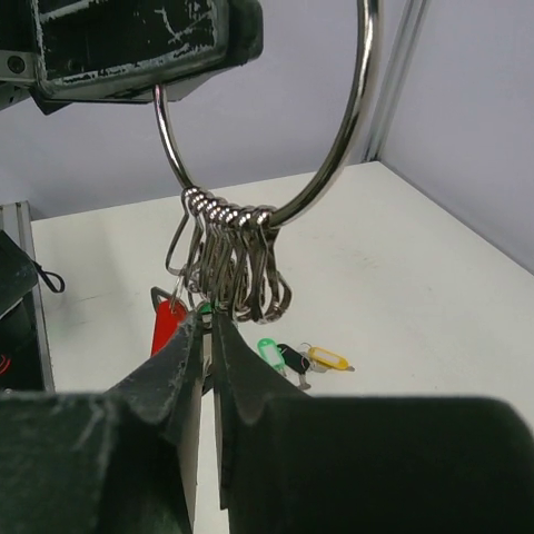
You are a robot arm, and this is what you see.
the depth at the green-capped key @ (205,309)?
A: 15 centimetres
B: 25 centimetres
Answer: A
